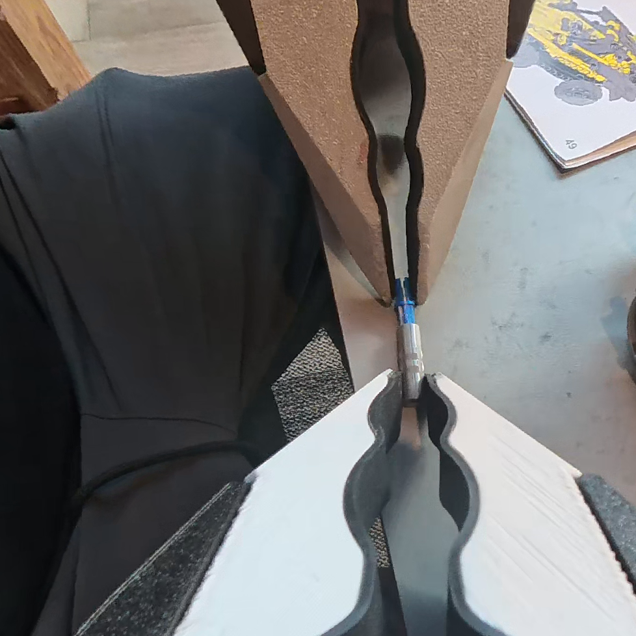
**Question:** If I'm looking through this camera, how far away is the grey connector near (410, 351) in mm?
**Answer:** about 149 millimeters

**Question:** How much deeper does pixel (95, 417) sit in the image than pixel (624, 168) in mm?
**Answer:** about 94 millimeters

**Question:** I want the one farther from the camera, pixel (411, 555) or pixel (23, 614).
**Answer:** pixel (23, 614)

**Question:** Does pixel (41, 119) fall at a range of less than 590 millimeters from the camera? Reply YES or NO.
**Answer:** YES

**Question:** In terms of depth, which comes first from the camera: pixel (317, 557) or pixel (377, 433)?
**Answer:** pixel (317, 557)

